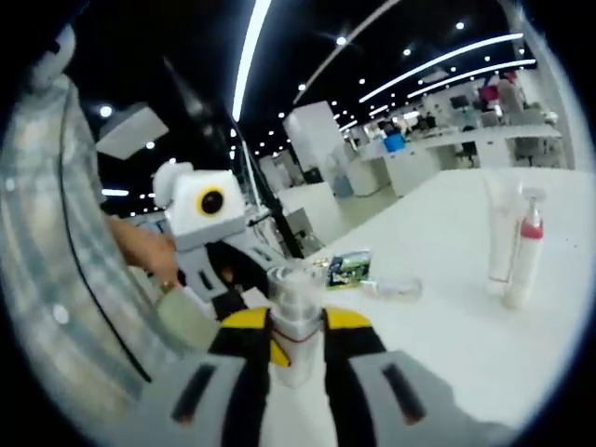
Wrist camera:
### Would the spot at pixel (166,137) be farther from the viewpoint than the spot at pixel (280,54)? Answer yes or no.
yes

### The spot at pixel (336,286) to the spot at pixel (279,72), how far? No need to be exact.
3.6 m

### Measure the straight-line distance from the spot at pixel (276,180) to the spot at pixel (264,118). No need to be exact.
1.8 m

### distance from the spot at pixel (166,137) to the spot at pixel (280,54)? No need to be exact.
2.5 m

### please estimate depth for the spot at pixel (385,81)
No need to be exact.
3.9 m

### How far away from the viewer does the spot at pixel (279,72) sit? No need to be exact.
2.7 m

